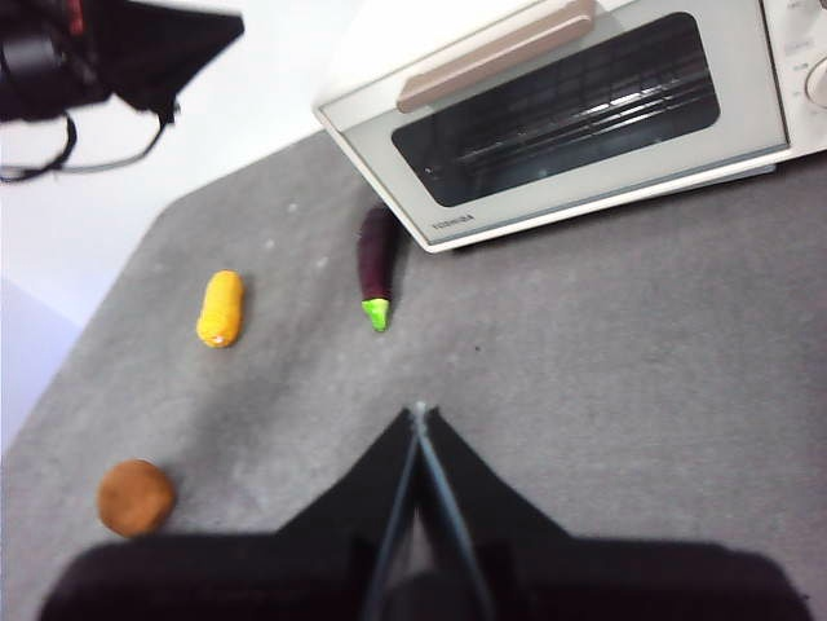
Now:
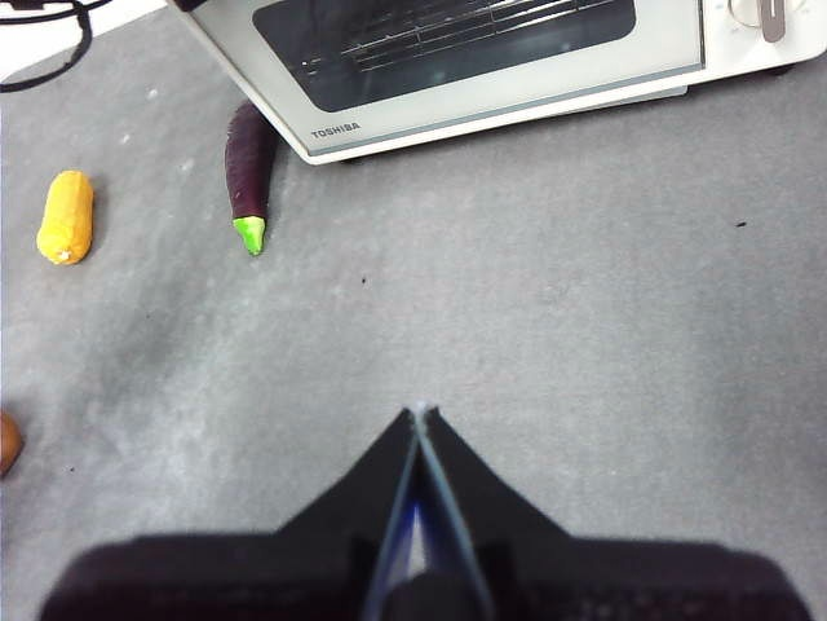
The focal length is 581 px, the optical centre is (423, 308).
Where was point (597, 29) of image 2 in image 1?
[684, 123]
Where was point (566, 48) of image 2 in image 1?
[657, 140]
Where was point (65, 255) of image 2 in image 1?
[219, 339]
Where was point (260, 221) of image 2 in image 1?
[385, 303]
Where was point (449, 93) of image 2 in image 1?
[553, 184]
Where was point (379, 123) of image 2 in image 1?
[490, 214]
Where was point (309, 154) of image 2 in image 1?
[429, 244]
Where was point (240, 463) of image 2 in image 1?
hidden
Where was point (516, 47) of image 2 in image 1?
[610, 144]
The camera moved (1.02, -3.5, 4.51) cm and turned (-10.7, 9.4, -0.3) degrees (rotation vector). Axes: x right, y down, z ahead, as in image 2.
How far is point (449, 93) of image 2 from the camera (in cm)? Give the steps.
Same point in image 1: (553, 184)
Lens distortion: small
With the camera's turn undone = (553, 184) rotated by (10.7, -9.4, 0.3) degrees = (461, 69)
Disparity in y = 69 - 93 = -24 px
Pixels from centre = 69 - 308 = -239 px
Depth = (focal length * move down - pixels from centre * move ahead) / disparity = (581 * (-3.5) - (-239) * 4.51) / (-24) = (-2033.5 - (-1077.89)) / (-24) = -955.61 / (-24) = 39.8 cm
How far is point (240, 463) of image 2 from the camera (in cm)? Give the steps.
Same point in image 1: hidden, so can't triangulate
Estimated depth: about 39.6 cm
